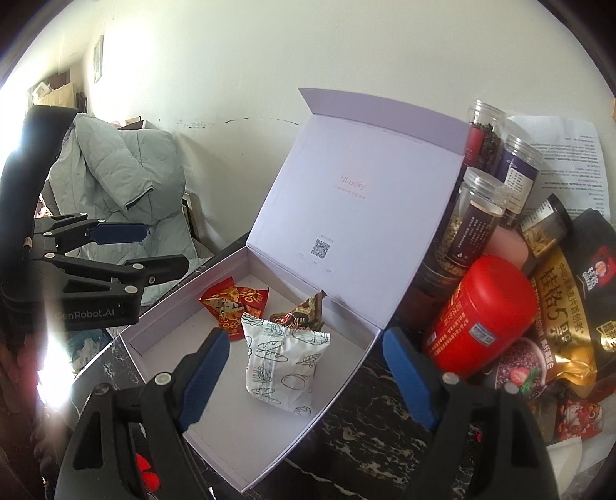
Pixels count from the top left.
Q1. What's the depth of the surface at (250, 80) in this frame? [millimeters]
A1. 405 mm

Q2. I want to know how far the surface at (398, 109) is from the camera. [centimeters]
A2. 21 cm

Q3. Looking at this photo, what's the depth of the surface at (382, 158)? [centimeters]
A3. 25 cm

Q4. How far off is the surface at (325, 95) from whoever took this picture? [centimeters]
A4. 25 cm

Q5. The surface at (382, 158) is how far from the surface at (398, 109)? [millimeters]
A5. 66 mm

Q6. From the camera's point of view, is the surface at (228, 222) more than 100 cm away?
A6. No

